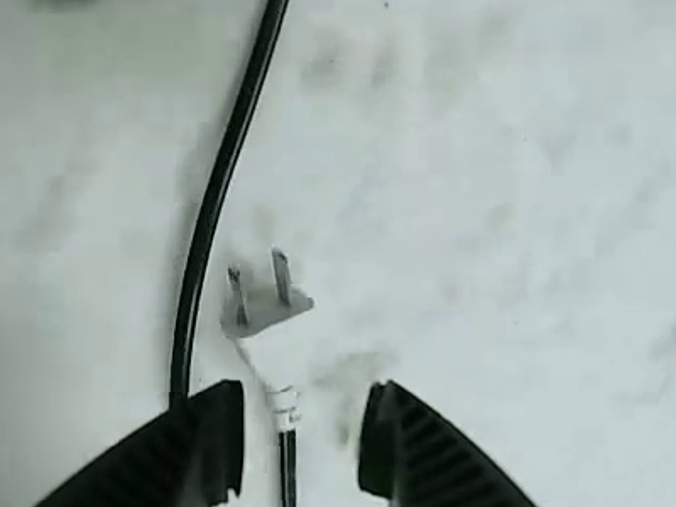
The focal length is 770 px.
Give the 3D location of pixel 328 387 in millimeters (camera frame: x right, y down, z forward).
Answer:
(-3, 38, 215)

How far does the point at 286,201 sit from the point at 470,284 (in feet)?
0.18

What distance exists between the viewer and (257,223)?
0.679 ft

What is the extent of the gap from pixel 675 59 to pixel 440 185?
70 millimetres

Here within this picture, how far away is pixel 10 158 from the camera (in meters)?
0.20

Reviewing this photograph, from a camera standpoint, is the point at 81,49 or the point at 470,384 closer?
the point at 81,49

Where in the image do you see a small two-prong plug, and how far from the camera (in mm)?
[266,306], 210 mm

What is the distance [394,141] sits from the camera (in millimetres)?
210

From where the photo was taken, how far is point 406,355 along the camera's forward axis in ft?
0.71

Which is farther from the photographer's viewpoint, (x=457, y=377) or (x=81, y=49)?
(x=457, y=377)

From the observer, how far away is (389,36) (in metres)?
0.21

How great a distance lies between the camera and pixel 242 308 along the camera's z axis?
0.686 ft

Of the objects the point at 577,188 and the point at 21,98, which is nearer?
the point at 21,98

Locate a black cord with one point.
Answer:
[222, 185]

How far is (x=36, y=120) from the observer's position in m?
0.20

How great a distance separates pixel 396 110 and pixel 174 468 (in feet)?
0.42

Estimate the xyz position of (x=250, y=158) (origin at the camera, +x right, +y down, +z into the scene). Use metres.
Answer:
(-0.023, -0.025, 0.205)

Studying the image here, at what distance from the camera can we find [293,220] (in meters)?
0.21
